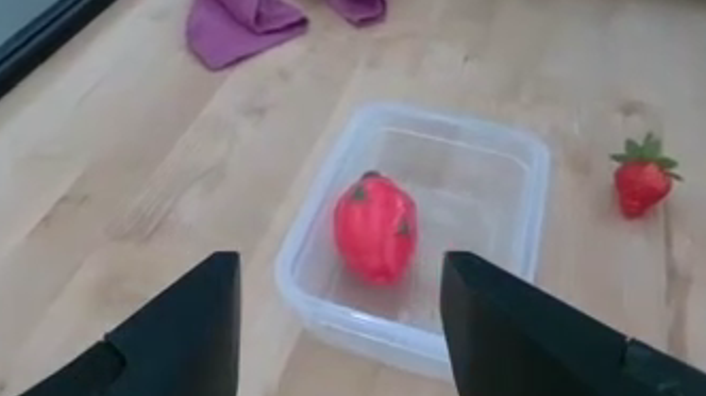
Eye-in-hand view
If you subtract the horizontal image position of the red fruit seen at [375, 207] from that of the strawberry seen at [645, 175], measured from the left edge, is the result positive?

yes

With x set to the strawberry seen at [645, 175]'s center column, would img[:, x:] contain the red fruit seen at [375, 207]'s center?

no

